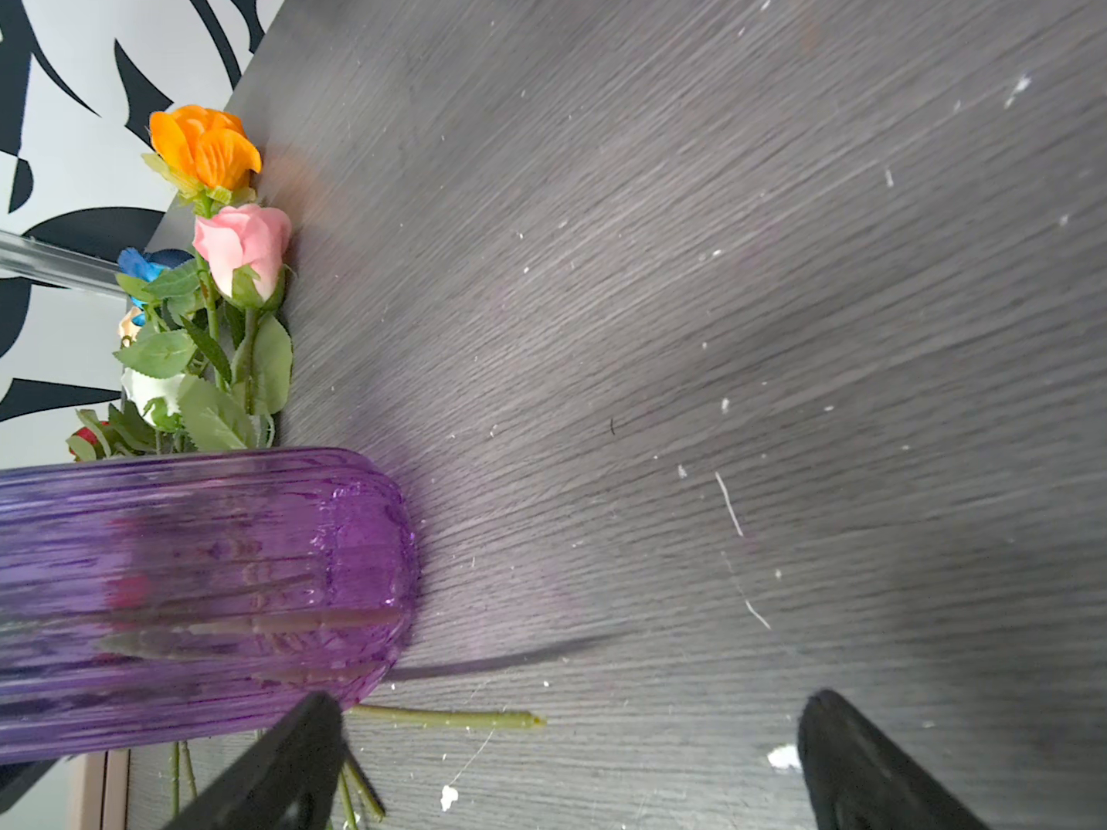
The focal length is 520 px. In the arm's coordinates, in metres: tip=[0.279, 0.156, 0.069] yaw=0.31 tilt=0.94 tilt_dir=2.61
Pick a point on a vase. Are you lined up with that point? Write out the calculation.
Vase: pixel (106, 591)
Where the gripper would land if lowered vertically: (719, 654)
Gap right in the image ~ -0.149 m
Gap up in the image ~ 0.013 m
Image right, in the arm's axes = (cos(yaw), sin(yaw)) = (cos(0.31), sin(0.31)) = (0.952, 0.305)
Image up, in the arm's axes = (-sin(yaw), cos(yaw)) = (-0.305, 0.952)
Move = gap right * image right + gap up * image up = -0.149 * (0.952, 0.305) + 0.013 * (-0.305, 0.952) = (-0.146, -0.033) m
New position = tip + move = (0.279, 0.156) + (-0.146, -0.033) = (0.133, 0.123) m
Distance to move = sqrt((-0.146)**2 + (-0.033)**2) = 0.150 m
Lined up (within 0.02 m)? 0.150 >= 0.02, so no
